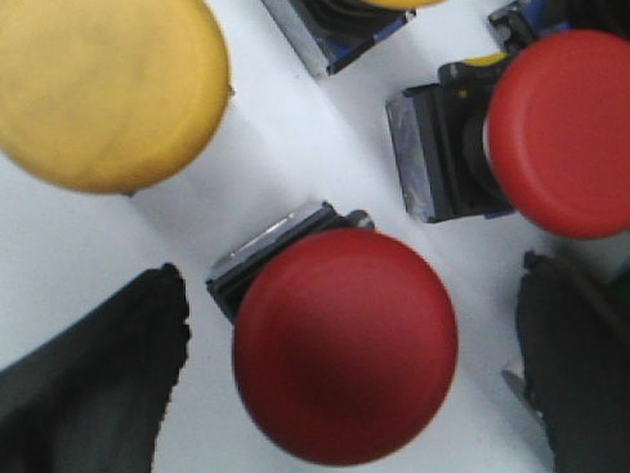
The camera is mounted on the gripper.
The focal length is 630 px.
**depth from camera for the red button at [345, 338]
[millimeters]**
approximately 104 mm

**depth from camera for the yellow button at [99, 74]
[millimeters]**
approximately 98 mm

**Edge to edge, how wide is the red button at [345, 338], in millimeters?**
approximately 38 mm

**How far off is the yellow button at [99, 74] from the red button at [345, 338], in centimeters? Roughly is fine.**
approximately 6 cm

